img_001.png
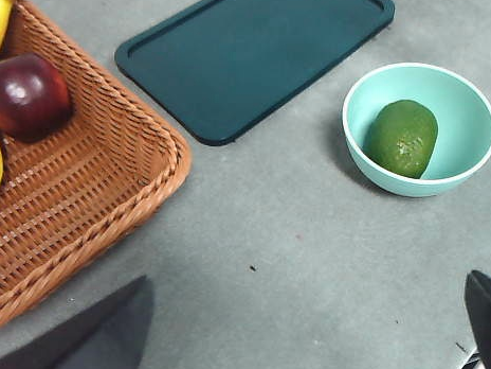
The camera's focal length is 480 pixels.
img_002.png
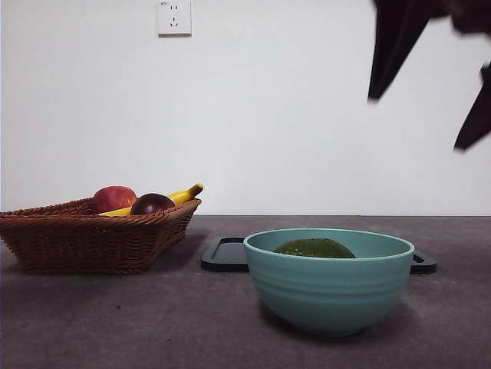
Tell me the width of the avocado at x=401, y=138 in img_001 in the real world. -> ~5 cm.
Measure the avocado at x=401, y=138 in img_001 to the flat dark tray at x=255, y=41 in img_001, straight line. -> ~20 cm.
